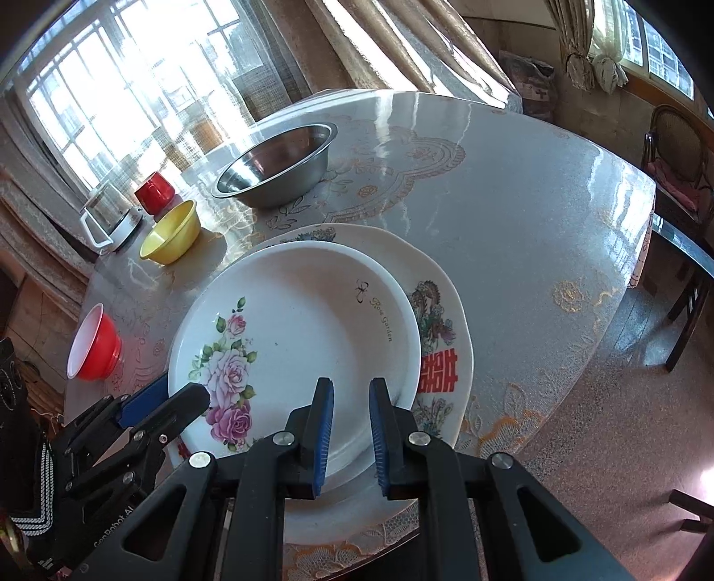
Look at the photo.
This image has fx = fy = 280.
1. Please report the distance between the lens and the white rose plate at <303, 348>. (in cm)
approximately 15.3cm
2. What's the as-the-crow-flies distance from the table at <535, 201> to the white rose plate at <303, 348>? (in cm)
approximately 23.8cm
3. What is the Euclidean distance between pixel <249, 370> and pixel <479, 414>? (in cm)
approximately 13.5cm
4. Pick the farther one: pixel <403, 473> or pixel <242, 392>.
pixel <242, 392>
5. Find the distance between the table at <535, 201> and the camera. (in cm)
approximately 19.8cm
